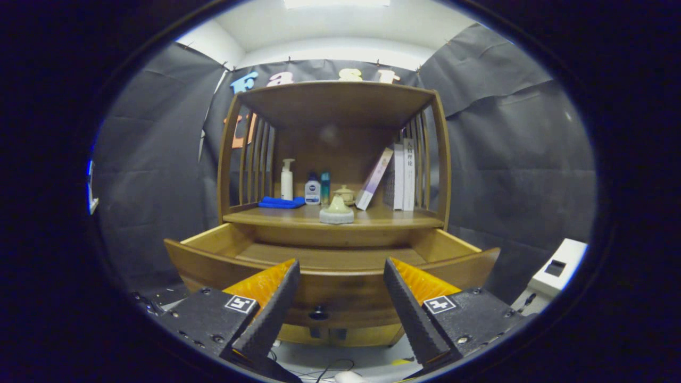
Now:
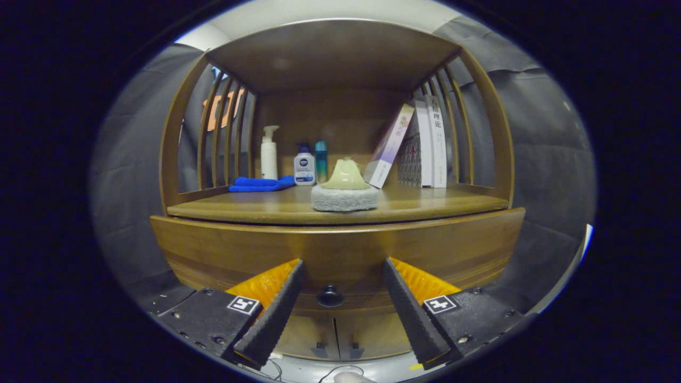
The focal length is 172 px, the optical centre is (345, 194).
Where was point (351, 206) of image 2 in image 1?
[338, 221]
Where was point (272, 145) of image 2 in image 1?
[289, 174]
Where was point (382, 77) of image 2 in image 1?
[374, 121]
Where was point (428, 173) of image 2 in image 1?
[399, 200]
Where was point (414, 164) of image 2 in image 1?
[391, 193]
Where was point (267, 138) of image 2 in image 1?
[286, 168]
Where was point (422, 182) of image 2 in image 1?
[395, 206]
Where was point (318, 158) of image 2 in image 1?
[323, 185]
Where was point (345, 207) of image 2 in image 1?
[335, 221]
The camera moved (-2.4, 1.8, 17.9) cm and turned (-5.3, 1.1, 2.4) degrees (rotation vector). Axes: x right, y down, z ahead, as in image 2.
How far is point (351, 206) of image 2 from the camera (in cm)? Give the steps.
In image 1: (338, 221)
Lens distortion: small
Corrected for the turn = (338, 221) rotated by (5.3, -1.1, -2.4) degrees = (336, 205)
Shift in x = 336 − 351 = -15 px
Pixels from centre = 336 − 345 = -9 px
Depth = (focal length × move right − pixels from centre × move ahead) / shift = (172 × (-2.4) − (-9) × 17.9) / (-15) = (-412.8 − (-161.1)) / (-15) = -251.7 / (-15) = 16.8 cm
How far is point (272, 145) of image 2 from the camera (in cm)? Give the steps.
In image 1: (289, 174)
Lens distortion: too large to triangulate
Depth ≈ 41.9 cm
